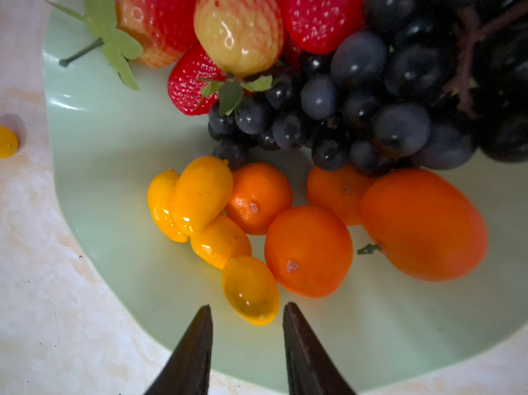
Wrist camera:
Question: Does the kumquat measure less than 4 cm from side to side? Answer yes or no.
Answer: Yes

